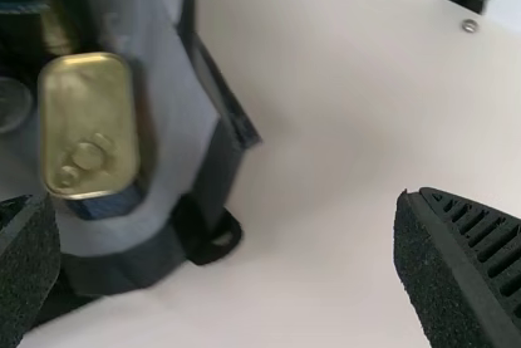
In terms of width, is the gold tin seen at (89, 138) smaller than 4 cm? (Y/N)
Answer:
N.
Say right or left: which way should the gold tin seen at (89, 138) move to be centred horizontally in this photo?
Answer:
right
